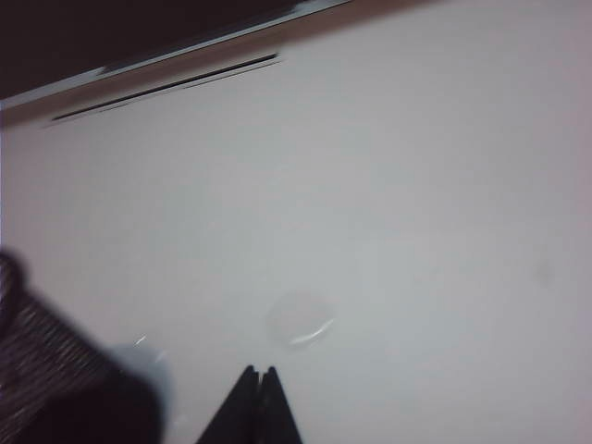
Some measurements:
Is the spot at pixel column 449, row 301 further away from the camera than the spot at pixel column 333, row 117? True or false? false
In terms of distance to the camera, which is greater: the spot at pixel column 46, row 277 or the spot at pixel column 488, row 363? spot at pixel column 46, row 277
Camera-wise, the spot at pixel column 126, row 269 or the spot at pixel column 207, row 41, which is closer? spot at pixel column 126, row 269
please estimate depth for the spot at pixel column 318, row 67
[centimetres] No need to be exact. 46
